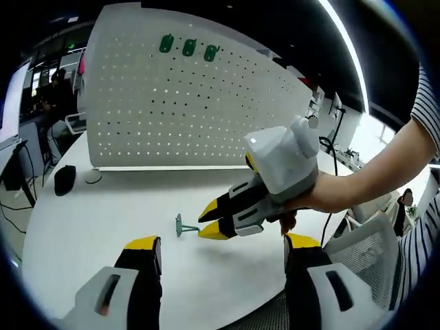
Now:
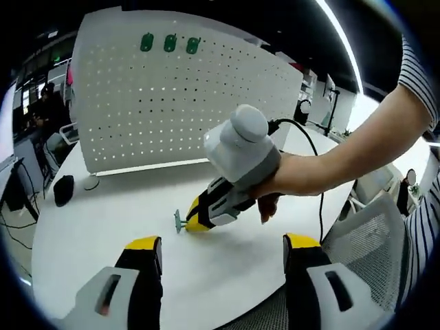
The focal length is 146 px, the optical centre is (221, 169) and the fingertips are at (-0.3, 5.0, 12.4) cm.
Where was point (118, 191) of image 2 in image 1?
[121, 188]
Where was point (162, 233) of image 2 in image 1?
[163, 236]
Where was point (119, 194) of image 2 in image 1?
[122, 192]
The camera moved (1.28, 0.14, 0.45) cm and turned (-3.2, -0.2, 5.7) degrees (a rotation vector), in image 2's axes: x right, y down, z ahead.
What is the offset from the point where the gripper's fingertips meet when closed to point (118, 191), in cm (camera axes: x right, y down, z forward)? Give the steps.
Match in image 1: (121, 188)
Lens distortion: too large to triangulate
Estimated depth ~ 26.6 cm
Right of the camera ~ -23.0 cm
Down from the camera ~ 5.0 cm
Offset = (right, down, depth) - fingertips = (-23.0, 5.0, 26.6) - (-0.3, 5.0, 12.4) = (-22.7, 0.0, 14.2) cm
Between the fingers? no
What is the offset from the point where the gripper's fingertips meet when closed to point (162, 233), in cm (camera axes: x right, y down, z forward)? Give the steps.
Match in image 1: (163, 236)
Lens distortion: too large to triangulate
Estimated depth ~ 21.5 cm
Right of the camera ~ -9.9 cm
Down from the camera ~ 10.8 cm
Offset = (right, down, depth) - fingertips = (-9.9, 10.8, 21.5) - (-0.3, 5.0, 12.4) = (-9.6, 5.8, 9.1) cm
Between the fingers? no
